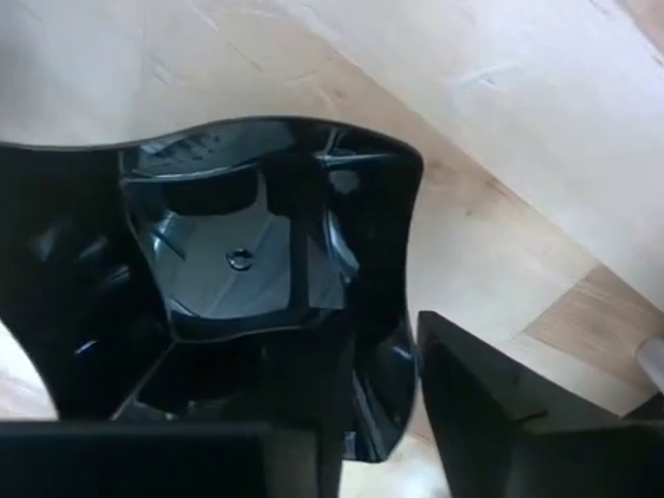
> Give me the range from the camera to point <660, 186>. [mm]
119 millimeters.
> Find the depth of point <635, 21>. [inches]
It's 3.9 inches away.
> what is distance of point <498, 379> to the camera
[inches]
It's roughly 2.7 inches from the lens.
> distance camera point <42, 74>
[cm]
Roughly 11.3 centimeters from the viewpoint.
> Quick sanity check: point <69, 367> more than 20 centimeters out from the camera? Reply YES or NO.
NO
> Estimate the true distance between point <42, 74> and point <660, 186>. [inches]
Close to 6.4 inches.
